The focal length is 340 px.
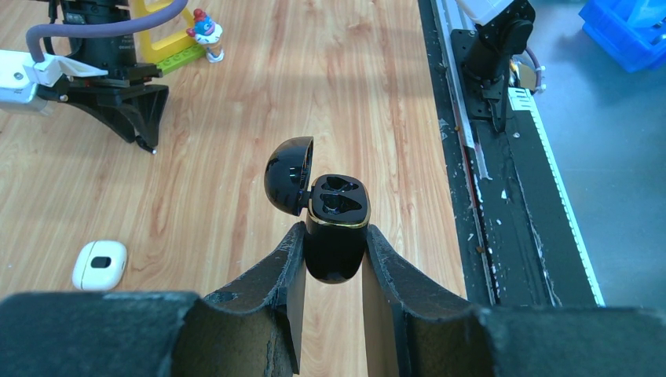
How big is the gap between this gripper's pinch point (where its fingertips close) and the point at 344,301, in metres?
0.248

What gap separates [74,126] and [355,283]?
421 millimetres

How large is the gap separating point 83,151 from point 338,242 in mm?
460

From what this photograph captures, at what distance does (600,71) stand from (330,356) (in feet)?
2.146

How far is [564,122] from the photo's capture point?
1.731ft

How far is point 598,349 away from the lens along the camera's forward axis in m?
0.032

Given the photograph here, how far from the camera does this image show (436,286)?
87 millimetres

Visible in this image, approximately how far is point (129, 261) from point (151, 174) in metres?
0.112

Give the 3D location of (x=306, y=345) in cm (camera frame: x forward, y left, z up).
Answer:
(35.0, 3.4, -16.0)

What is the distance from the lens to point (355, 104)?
508 mm

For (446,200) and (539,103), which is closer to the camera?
(446,200)

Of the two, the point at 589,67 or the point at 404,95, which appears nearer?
the point at 404,95

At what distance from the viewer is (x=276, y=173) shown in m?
0.109

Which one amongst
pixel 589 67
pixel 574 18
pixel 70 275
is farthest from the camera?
pixel 574 18

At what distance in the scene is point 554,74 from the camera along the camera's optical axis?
0.579 meters

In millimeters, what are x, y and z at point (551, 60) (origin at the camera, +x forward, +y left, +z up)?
(597, -378, 234)

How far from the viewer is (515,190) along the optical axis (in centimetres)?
46.1

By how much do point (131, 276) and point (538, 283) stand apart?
18.29 inches

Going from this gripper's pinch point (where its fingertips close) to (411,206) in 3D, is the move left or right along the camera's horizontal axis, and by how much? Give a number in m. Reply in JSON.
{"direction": "right", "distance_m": 0.094}

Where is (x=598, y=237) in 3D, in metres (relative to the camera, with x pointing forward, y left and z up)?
(0.438, -0.338, -0.060)

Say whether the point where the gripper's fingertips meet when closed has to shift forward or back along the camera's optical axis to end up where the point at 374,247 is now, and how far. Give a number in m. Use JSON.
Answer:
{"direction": "back", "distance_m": 0.033}

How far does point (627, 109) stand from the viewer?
0.554 meters

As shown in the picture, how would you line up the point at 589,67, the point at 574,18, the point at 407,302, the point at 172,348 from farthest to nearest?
the point at 574,18
the point at 589,67
the point at 407,302
the point at 172,348

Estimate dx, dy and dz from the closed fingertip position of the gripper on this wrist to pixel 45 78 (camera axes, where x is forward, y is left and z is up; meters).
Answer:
(0.110, 0.225, 0.104)

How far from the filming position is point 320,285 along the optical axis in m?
0.381

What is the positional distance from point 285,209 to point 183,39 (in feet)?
1.633

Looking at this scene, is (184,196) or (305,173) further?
(184,196)
